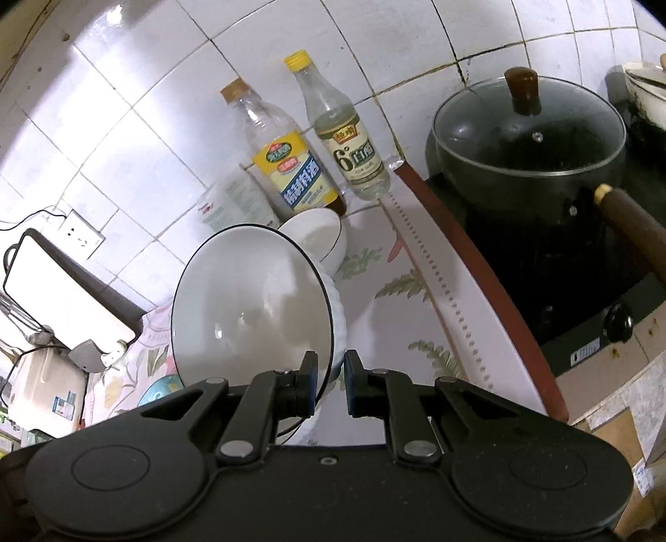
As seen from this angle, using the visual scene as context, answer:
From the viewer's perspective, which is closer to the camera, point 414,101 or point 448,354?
point 448,354

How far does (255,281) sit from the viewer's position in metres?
0.18

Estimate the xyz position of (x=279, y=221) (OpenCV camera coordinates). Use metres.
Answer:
(-0.082, -0.115, 0.511)

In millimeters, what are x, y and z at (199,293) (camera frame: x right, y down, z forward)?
(-79, 3, 178)

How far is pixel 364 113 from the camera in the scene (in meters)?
0.42

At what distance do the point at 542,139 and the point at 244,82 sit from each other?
1.194 feet

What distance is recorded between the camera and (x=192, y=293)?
176 millimetres

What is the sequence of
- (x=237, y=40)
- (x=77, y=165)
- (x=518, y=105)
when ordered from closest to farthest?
1. (x=518, y=105)
2. (x=237, y=40)
3. (x=77, y=165)

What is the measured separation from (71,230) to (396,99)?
635 mm

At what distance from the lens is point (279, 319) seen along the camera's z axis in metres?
0.18

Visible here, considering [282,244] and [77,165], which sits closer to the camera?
[282,244]

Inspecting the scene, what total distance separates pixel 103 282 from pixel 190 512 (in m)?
0.72

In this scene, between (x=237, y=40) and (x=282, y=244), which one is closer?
(x=282, y=244)

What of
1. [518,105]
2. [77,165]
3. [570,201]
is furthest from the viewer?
[77,165]

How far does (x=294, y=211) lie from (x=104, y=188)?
13.71 inches

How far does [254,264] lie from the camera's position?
175 mm

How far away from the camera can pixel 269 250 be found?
167 millimetres

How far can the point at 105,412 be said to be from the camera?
0.55 meters

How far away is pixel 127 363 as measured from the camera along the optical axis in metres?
0.59

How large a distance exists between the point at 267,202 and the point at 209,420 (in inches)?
18.05

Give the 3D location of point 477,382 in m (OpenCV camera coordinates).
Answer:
(0.141, 0.087, 0.260)

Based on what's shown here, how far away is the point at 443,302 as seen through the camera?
0.32m

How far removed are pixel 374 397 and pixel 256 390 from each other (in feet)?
0.12
